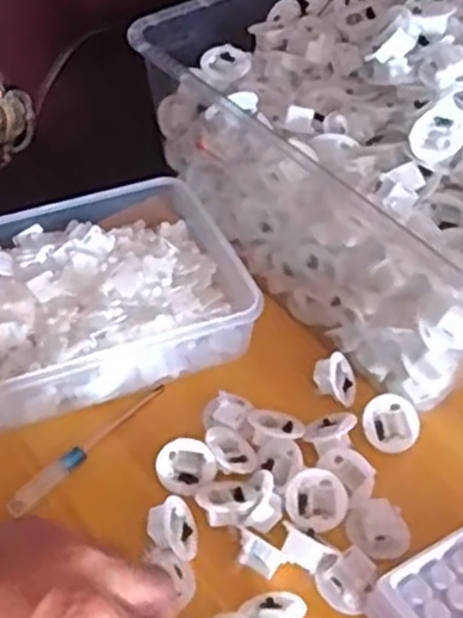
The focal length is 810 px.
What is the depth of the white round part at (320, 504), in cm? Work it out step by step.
Edges: (317, 467), (317, 533)
Actual size across the view ≈ 3.7 cm
Size in the image = 533 − 467 = 66 px
Distance = focal length × actual size ÷ size in the image = 810 × 3.7 ÷ 66 = 45.4 cm
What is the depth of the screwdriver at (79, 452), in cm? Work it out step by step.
Edges: (12, 516), (159, 385)
Actual size across the view ≈ 11.9 cm
Size in the image = √((159 − 12)² + (516 − 385)²) = 197 px
Distance = focal length × actual size ÷ size in the image = 810 × 11.9 ÷ 197 = 48.9 cm
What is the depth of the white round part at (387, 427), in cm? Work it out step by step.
Edges: (391, 393), (391, 454)
Actual size across the view ≈ 3.6 cm
Size in the image = 454 − 393 = 61 px
Distance = focal length × actual size ÷ size in the image = 810 × 3.6 ÷ 61 = 47.8 cm
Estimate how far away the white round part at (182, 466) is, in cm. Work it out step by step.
Edges: (154, 468), (218, 468)
Actual size across the view ≈ 3.6 cm
Size in the image = 218 − 154 = 64 px
Distance = focal length × actual size ÷ size in the image = 810 × 3.6 ÷ 64 = 45.6 cm
